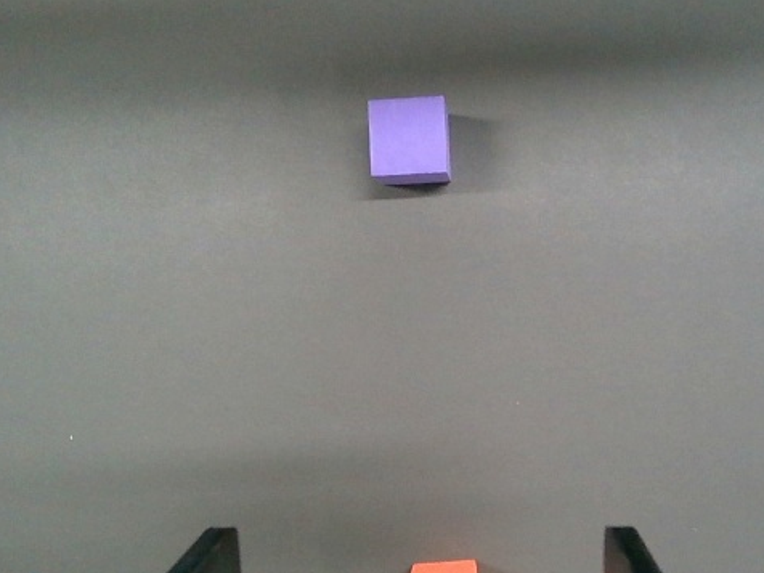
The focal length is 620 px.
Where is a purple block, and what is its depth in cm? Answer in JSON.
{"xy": [408, 127], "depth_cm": 49.3}
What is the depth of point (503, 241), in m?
0.55
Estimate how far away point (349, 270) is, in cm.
56.4
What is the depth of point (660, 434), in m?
0.56
